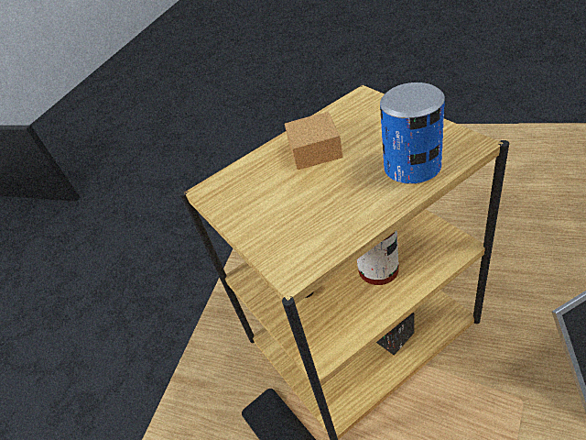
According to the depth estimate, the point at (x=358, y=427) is 83.5 cm from the camera.
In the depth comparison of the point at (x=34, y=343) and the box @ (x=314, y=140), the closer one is the box @ (x=314, y=140).
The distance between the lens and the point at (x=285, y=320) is 75.2 cm.
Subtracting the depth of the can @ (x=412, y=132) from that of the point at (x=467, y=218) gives 57.9 cm.
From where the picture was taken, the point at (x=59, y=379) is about 181.5 cm away.
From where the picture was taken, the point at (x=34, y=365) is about 188.4 cm away.
